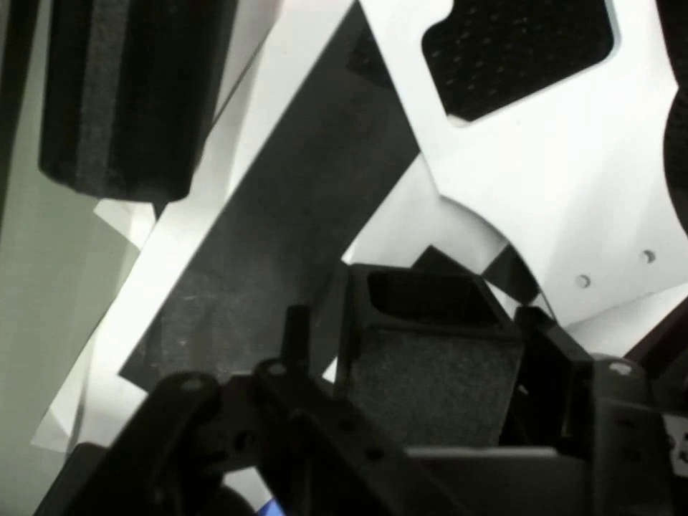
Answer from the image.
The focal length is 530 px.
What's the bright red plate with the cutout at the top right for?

Its use isn't clear, but it's white, not red.

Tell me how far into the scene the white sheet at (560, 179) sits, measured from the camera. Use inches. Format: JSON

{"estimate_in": 6.3}

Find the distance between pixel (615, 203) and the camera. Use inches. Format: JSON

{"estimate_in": 6.1}

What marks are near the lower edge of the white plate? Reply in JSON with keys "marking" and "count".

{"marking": "small round holes", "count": 2}

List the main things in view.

A white plate with cutouts, black blocks, black and white sheets, and dark gripper parts.

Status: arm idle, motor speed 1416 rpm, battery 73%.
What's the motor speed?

The motor speed is 1416 rpm.

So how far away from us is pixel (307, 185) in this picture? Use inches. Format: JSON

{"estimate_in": 6.5}

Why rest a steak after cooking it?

So it keeps more of its juices when cut.

